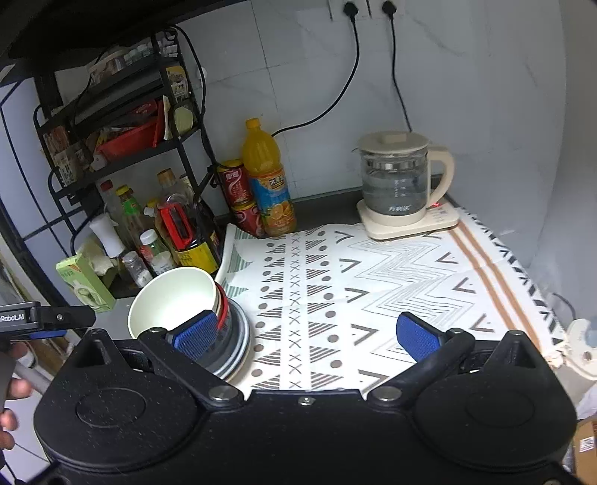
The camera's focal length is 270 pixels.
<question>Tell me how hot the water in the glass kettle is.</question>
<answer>I can't tell the water's temperature from the photo.</answer>
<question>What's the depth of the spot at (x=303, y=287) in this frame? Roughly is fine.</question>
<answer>52 cm.</answer>
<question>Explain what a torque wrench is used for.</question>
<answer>A torque wrench is used to tighten a bolt or nut to a specific torque.</answer>
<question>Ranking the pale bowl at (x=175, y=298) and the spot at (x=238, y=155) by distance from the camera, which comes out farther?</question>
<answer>The spot at (x=238, y=155).</answer>
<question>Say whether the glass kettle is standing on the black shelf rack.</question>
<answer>No, the glass kettle is on the counter by the wall.</answer>
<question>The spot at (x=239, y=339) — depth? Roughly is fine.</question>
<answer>39 cm.</answer>
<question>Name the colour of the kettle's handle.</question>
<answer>Cream or beige.</answer>
